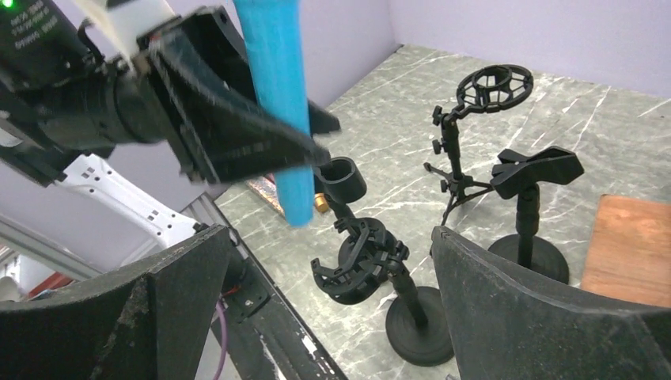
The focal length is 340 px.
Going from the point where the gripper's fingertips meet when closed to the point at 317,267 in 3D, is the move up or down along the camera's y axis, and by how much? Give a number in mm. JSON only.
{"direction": "down", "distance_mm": 72}

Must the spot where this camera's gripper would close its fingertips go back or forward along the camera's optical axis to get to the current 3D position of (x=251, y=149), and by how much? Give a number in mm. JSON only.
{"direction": "forward", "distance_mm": 80}

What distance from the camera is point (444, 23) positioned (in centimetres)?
86.1

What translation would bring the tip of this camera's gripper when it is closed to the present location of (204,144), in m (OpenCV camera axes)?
(-0.082, -0.047, 0.071)

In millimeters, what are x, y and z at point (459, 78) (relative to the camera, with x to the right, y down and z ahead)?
(281, -262, 818)

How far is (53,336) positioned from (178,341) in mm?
49

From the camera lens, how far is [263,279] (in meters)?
0.640

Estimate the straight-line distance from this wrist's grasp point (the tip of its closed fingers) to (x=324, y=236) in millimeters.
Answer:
515

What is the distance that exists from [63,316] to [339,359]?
49.9 cm

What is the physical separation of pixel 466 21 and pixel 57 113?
82.5 cm

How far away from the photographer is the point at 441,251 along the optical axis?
133 mm

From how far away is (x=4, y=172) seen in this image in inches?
24.15

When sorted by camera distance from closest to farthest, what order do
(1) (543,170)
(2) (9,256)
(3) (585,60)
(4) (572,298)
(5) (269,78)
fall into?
(4) (572,298) < (5) (269,78) < (1) (543,170) < (3) (585,60) < (2) (9,256)

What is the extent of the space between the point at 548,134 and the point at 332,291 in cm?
50.8

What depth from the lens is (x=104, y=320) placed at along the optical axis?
7.3 cm

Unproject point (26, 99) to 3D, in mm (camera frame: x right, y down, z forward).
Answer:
(-218, -62, 235)

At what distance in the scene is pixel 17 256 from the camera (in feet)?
3.097

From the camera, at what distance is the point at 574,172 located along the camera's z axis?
1.024ft

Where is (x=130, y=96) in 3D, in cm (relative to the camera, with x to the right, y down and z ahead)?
(-13.8, -6.0, 22.2)

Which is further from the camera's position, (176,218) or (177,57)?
(176,218)

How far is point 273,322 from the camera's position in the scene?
0.577m

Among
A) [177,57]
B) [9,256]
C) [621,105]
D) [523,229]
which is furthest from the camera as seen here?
[9,256]

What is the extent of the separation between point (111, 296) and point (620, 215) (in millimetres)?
602

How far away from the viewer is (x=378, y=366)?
47.9 centimetres

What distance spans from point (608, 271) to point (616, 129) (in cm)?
28.3

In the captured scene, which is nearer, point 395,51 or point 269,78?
point 269,78

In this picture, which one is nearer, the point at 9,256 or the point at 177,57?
the point at 177,57
